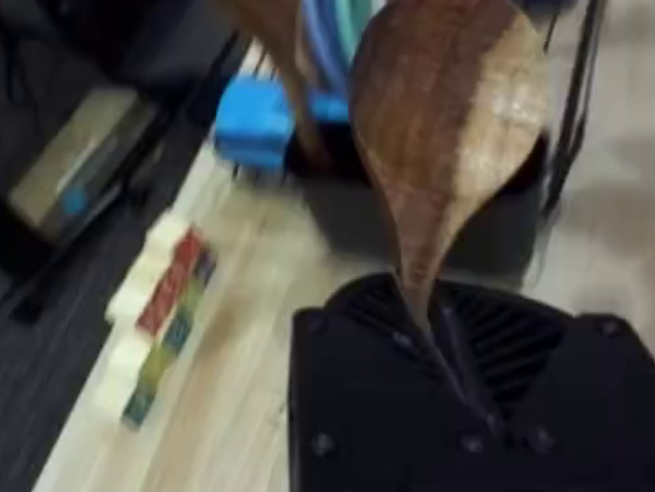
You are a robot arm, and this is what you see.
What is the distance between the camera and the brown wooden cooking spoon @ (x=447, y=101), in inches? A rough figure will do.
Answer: 8
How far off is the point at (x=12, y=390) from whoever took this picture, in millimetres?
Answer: 1578
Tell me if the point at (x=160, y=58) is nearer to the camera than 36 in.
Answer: No.
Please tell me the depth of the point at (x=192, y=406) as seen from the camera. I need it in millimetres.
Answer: 445
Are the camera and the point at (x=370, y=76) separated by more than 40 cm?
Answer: No.
